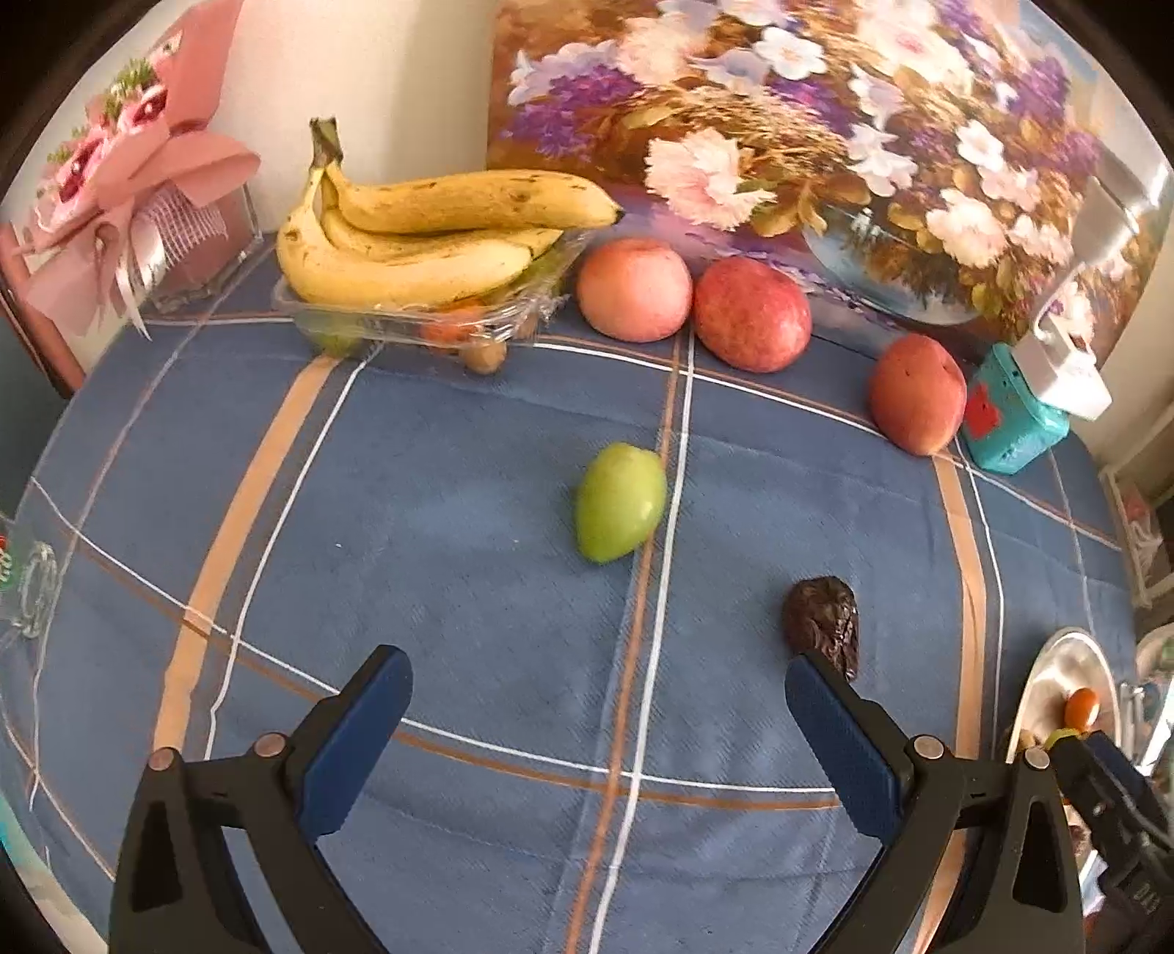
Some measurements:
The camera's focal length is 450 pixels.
Input: If you covered the half of the photo that doesn't show the dark wrinkled date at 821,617, which half would stay visible, right or left?
Output: right
Input: If a tool sweeps the green fruit at 625,488 rightward in the camera image, does the green fruit at 625,488 get closer to the dark wrinkled date?
Output: yes
